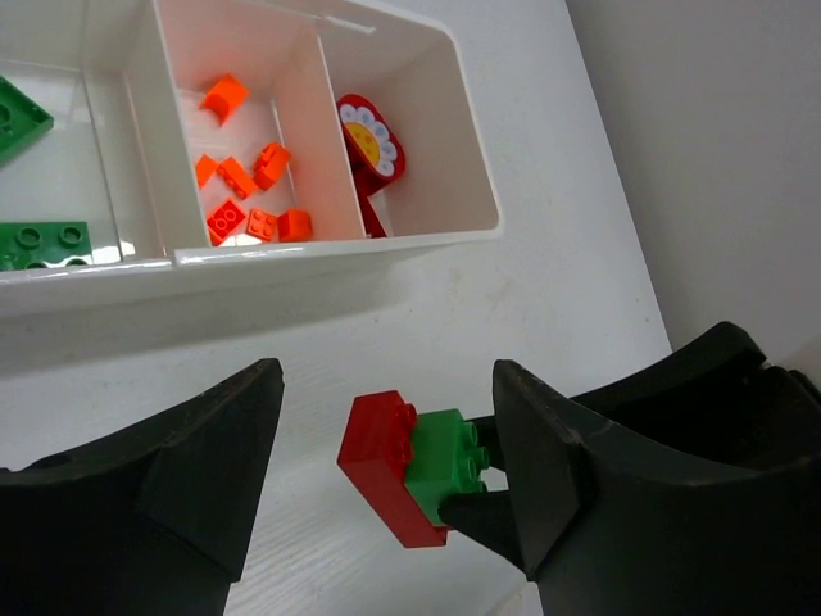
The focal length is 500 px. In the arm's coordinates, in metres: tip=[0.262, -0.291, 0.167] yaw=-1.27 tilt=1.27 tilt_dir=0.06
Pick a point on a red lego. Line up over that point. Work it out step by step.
Red lego: at (375, 458)
Going straight down, the gripper lands at: (218, 414)
Offset right in the picture ~ 0.015 m
Offset up in the picture ~ -0.026 m
Picture right, in the arm's axes = (cos(yaw), sin(yaw)) = (cos(-1.27), sin(-1.27)) = (0.296, -0.955)
Picture up, in the arm's axes = (-sin(yaw), cos(yaw)) = (0.955, 0.296)
Move = offset right * picture right + offset up * picture up = 0.015 * (0.296, -0.955) + (-0.026) * (0.955, 0.296) = (-0.020, -0.022) m
Target = tip + move = (0.262, -0.291) + (-0.020, -0.022) = (0.242, -0.313) m
Distance to move = sqrt((-0.020)**2 + (-0.022)**2) = 0.030 m
Lined up before moving (within 0.02 m)? 0.030 >= 0.02, so no
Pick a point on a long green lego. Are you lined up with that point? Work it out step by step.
Long green lego: at (30, 244)
Going straight down, the gripper lands at: (218, 414)
Offset right in the picture ~ -0.097 m
Offset up in the picture ~ 0.067 m
Picture right, in the arm's axes = (cos(yaw), sin(yaw)) = (cos(-1.27), sin(-1.27)) = (0.296, -0.955)
Picture up, in the arm's axes = (-sin(yaw), cos(yaw)) = (0.955, 0.296)
Move = offset right * picture right + offset up * picture up = -0.097 * (0.296, -0.955) + 0.067 * (0.955, 0.296) = (0.035, 0.112) m
Target = tip + move = (0.262, -0.291) + (0.035, 0.112) = (0.297, -0.179) m
Distance to move = sqrt(0.035**2 + 0.112**2) = 0.117 m
Lined up (within 0.02 m)? 0.117 >= 0.02, so no
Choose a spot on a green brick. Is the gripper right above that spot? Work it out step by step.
Green brick: at (445, 467)
Going straight down, the gripper lands at: (218, 414)
Offset right in the picture ~ 0.038 m
Offset up in the picture ~ -0.029 m
Picture right, in the arm's axes = (cos(yaw), sin(yaw)) = (cos(-1.27), sin(-1.27)) = (0.296, -0.955)
Picture up, in the arm's axes = (-sin(yaw), cos(yaw)) = (0.955, 0.296)
Move = offset right * picture right + offset up * picture up = 0.038 * (0.296, -0.955) + (-0.029) * (0.955, 0.296) = (-0.016, -0.045) m
Target = tip + move = (0.262, -0.291) + (-0.016, -0.045) = (0.246, -0.336) m
Distance to move = sqrt((-0.016)**2 + (-0.045)**2) = 0.048 m
Lined up (within 0.02 m)? 0.048 >= 0.02, so no
